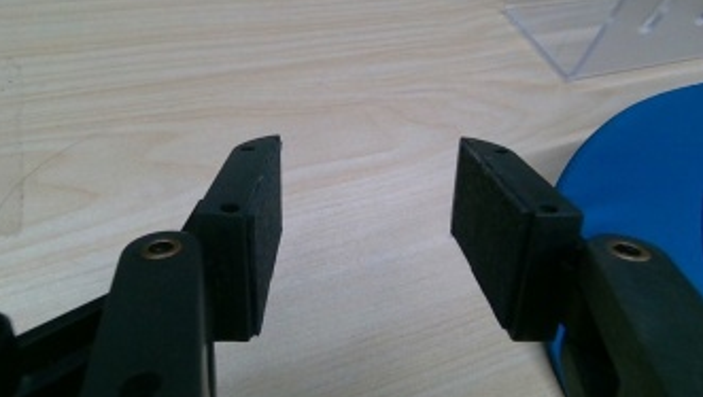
Operator: the depth at the blue brim at (674,185)? Round it. Write numbers in words.
Robot: sixteen centimetres
Operator: how far away is the surface at (13,319) from the camera in this shot
Round it. Write numbers in words.
Robot: thirteen centimetres
Operator: Less than 7 centimetres between the lens and the surface at (79,296)?
Robot: nope
